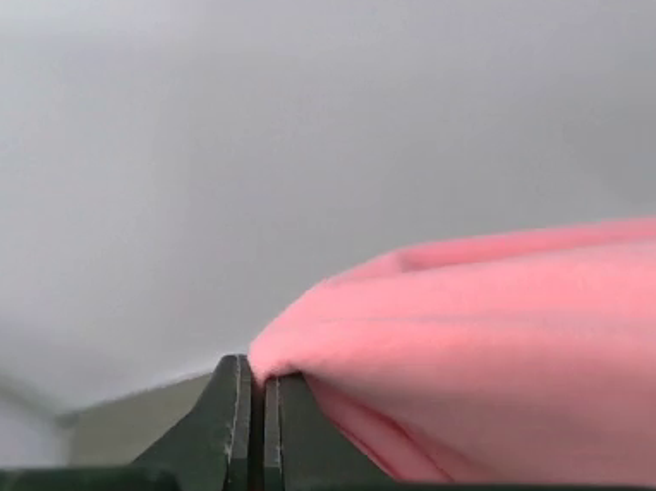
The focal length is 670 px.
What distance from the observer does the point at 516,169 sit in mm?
599

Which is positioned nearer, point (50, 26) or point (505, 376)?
point (505, 376)

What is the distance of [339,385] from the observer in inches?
5.58

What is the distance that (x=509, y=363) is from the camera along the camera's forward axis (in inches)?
6.21

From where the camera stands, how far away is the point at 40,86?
51.3 cm

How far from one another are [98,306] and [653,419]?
665 millimetres

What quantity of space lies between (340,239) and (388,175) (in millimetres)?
93

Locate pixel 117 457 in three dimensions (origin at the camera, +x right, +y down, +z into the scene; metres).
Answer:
(-0.278, 0.280, 0.853)

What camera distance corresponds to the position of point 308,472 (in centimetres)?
7.9

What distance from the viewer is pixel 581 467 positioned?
0.17m

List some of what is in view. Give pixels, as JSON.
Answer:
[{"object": "pink t-shirt", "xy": [546, 344]}]

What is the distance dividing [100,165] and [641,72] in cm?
43.9

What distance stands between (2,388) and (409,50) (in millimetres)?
734

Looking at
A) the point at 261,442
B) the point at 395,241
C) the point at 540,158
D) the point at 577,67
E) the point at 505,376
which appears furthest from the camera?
the point at 395,241

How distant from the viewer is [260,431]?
0.326ft

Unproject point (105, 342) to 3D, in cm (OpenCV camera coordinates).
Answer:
(-27.3, 11.9, 80.1)

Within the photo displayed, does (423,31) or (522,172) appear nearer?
(423,31)

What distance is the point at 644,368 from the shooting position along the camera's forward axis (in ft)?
0.56
